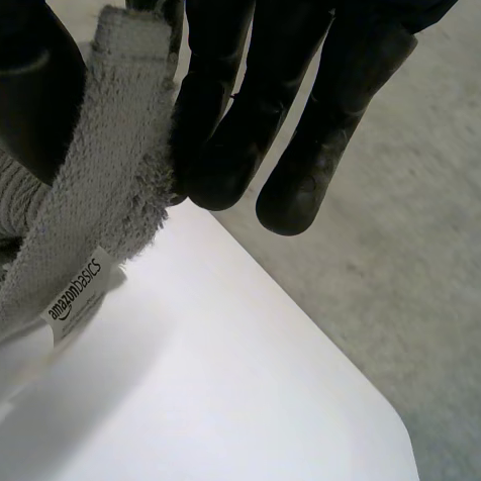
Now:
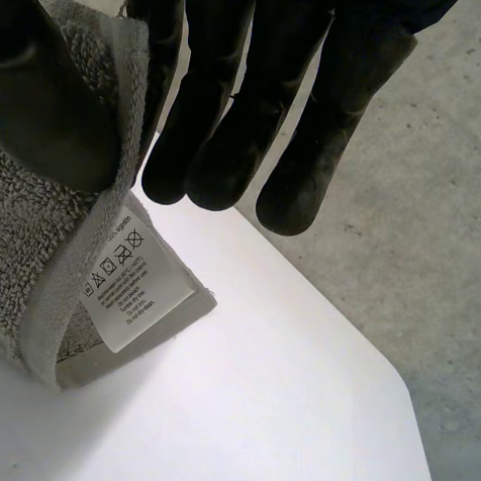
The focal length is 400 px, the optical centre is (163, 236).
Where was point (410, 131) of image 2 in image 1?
[413, 177]
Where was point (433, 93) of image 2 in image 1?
[436, 142]
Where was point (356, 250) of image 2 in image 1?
[358, 290]
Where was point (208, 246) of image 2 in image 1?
[213, 285]
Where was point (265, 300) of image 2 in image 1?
[267, 341]
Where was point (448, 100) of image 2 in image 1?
[450, 149]
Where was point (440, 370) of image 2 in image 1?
[440, 414]
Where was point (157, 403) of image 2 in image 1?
[161, 457]
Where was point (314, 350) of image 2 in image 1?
[315, 393]
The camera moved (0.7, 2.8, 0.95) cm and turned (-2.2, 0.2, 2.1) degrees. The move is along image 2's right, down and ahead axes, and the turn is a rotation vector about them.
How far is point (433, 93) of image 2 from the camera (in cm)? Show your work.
In image 1: (436, 142)
Lens distortion: small
With the camera's turn undone = (436, 142) rotated by (2.2, -0.2, -2.1) degrees = (433, 116)
Shift in y = 116 - 93 = 23 px
Pixels from centre = 116 - 236 = -120 px
Depth = (focal length * move down - pixels from centre * move ahead) / shift = (400 * 2.8 - (-120) * 0.95) / 23 = (1120 - (-114)) / 23 = 1234 / 23 = 53.7 cm
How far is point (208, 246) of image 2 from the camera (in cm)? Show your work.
In image 1: (213, 285)
Lens distortion: small
With the camera's turn undone = (213, 285) rotated by (2.2, -0.2, -2.1) degrees = (213, 268)
Shift in y = 268 - 246 = 22 px
Pixels from centre = 268 - 236 = 32 px
Depth = (focal length * move down - pixels from centre * move ahead) / shift = (400 * 2.8 - 32 * 0.95) / 22 = (1120 - 30.4) / 22 = 1089.6 / 22 = 49.5 cm
